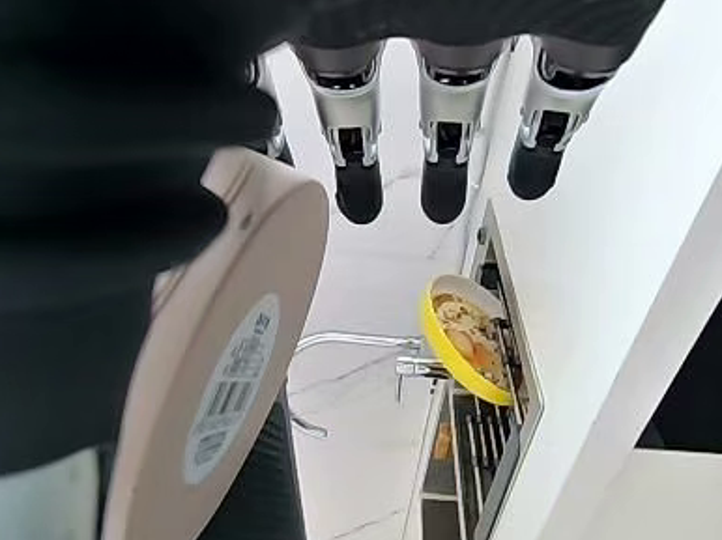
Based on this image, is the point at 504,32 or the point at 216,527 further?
the point at 216,527

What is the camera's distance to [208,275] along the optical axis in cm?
9.4

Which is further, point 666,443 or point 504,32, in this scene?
point 666,443

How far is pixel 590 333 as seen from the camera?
0.452 meters

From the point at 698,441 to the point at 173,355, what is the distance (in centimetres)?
46.5

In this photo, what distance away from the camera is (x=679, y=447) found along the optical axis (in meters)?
0.441

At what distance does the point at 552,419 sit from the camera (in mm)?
507

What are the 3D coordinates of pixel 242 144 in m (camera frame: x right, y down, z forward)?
(-0.013, -0.013, 0.065)

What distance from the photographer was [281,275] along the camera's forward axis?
121 millimetres

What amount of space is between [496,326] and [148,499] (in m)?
0.536

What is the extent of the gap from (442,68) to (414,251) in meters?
0.955

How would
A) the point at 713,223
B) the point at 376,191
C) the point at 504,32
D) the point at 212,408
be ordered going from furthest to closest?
the point at 713,223
the point at 376,191
the point at 212,408
the point at 504,32

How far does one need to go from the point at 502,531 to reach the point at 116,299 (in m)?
0.665

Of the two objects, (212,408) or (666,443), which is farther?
(666,443)

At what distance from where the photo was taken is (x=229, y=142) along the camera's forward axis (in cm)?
6.2

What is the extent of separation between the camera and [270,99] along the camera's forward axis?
0.219 feet

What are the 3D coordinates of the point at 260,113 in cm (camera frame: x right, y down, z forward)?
(-1.1, -1.7, 6.5)

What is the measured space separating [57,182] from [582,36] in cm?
6.9

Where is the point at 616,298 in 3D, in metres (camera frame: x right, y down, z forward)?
(0.183, 0.020, 0.413)

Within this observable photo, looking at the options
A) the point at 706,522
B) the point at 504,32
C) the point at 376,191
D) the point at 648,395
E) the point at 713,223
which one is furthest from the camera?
the point at 706,522

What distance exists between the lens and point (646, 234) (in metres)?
0.382

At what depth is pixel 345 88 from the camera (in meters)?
0.132

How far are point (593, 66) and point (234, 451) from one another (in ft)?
0.362
